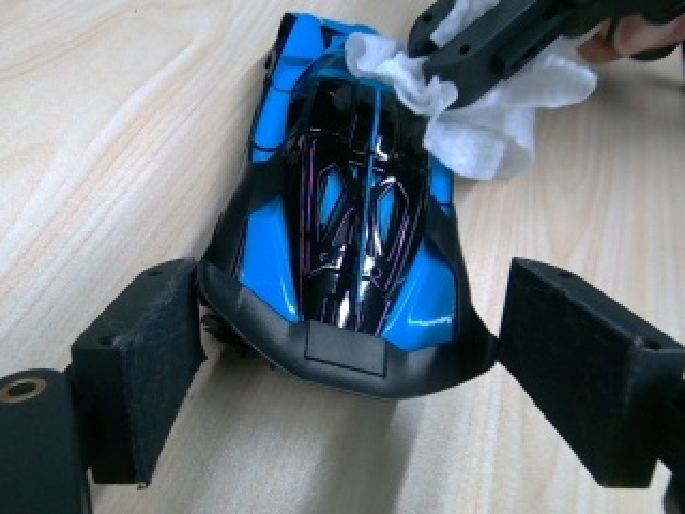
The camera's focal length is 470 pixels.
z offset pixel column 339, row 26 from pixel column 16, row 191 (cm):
3.9
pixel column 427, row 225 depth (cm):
11.5
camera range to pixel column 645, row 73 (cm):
27.2
